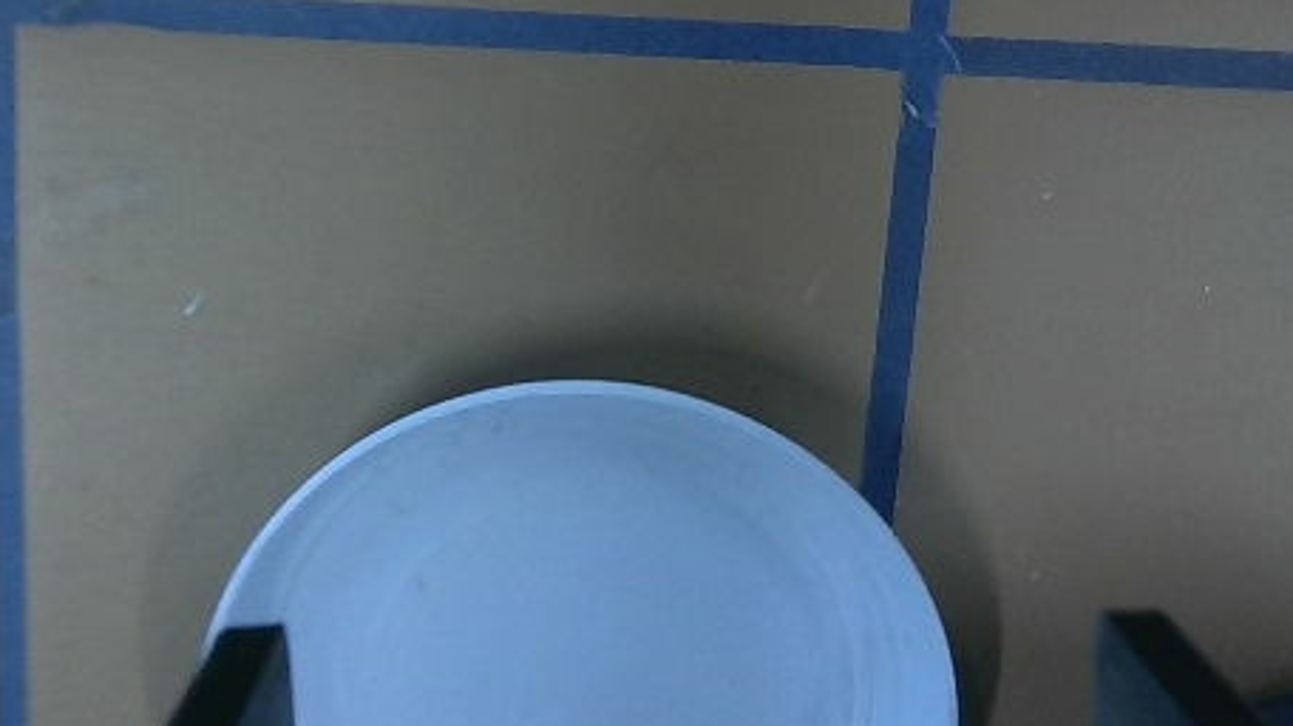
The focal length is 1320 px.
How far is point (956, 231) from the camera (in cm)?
34.3
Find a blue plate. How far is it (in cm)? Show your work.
Location: (582, 630)
Edges: (216, 618), (937, 618)
Size in pixels = 937 - 216 = 721 px
True size ~ 18.7 cm
Distance = focal length * true size / size in pixels = 1320 * 18.7 / 721 = 34.2 cm
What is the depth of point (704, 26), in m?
0.334
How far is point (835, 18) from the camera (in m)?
0.333
